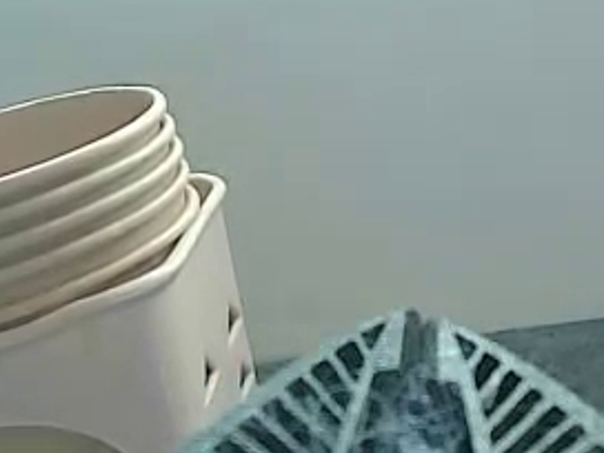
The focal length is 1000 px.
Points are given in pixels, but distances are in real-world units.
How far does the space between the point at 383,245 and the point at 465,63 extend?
99mm

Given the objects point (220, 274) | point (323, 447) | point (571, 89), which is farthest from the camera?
point (571, 89)

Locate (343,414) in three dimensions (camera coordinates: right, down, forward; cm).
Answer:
(0.5, 2.1, 11.5)

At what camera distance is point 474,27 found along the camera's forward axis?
0.441 meters

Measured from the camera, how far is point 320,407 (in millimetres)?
118

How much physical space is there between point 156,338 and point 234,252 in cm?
28.8

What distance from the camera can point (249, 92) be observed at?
0.469 metres

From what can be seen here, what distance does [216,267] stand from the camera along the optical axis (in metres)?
0.236

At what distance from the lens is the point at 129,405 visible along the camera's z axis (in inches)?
8.42

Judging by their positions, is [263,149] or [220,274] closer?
[220,274]

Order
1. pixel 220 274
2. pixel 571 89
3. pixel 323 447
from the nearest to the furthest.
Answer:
pixel 323 447 < pixel 220 274 < pixel 571 89

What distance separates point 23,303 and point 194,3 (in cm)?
27.6

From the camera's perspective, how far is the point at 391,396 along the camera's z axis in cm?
11.9

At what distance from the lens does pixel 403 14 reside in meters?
0.444

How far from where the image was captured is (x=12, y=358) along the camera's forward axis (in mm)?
209

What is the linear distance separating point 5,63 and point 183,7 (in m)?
0.085

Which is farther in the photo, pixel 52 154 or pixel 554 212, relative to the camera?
pixel 554 212

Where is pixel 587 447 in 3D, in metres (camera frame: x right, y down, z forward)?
(0.029, 0.023, 0.101)

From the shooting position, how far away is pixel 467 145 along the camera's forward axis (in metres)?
0.463

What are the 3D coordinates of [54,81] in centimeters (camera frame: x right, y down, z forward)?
(-11.1, -6.7, 48.0)

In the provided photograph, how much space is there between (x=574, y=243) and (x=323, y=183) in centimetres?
12.4

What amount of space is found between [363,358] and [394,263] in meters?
0.363

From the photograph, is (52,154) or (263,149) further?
(263,149)
